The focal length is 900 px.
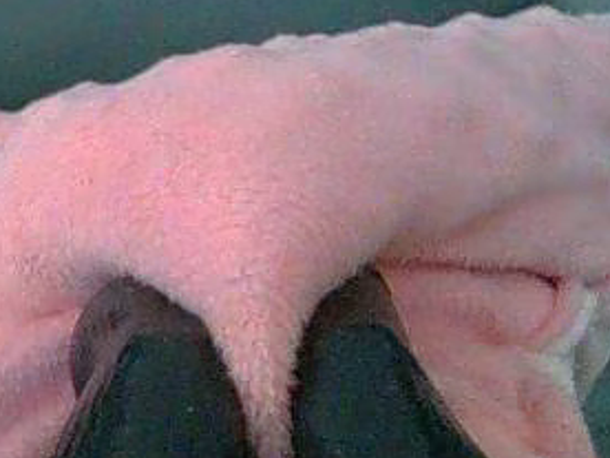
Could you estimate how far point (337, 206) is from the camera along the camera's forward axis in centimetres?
8.8

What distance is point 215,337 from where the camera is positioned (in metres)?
0.076

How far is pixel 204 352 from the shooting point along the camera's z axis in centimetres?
7.3

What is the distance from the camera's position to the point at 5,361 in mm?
99

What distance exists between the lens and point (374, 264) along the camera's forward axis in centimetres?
10.9

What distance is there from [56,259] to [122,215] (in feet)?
0.041

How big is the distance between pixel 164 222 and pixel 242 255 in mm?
11

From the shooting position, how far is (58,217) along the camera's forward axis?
0.098 meters

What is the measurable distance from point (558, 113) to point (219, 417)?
3.50 inches

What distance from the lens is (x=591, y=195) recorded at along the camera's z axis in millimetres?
140

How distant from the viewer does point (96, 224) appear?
9.3cm

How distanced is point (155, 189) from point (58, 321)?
23mm

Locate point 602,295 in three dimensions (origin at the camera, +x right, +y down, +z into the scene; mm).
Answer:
(46, 10, 148)

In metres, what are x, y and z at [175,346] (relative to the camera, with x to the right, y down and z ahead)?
(-0.011, 0.010, 0.072)

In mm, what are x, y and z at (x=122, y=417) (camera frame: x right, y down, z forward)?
(-14, 14, 65)

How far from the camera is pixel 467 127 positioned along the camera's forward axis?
0.119 m

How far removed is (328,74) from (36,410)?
52mm
